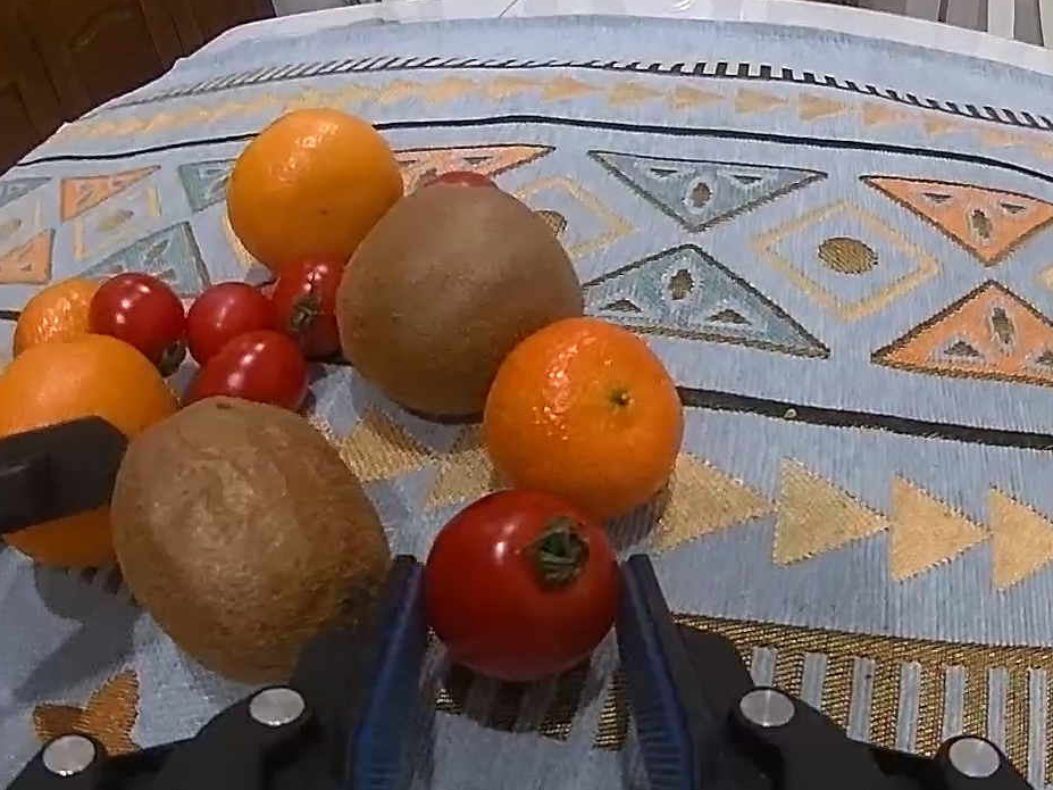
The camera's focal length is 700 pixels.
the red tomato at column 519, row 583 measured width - 1.3 inches
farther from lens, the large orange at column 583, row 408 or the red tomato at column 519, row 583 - the large orange
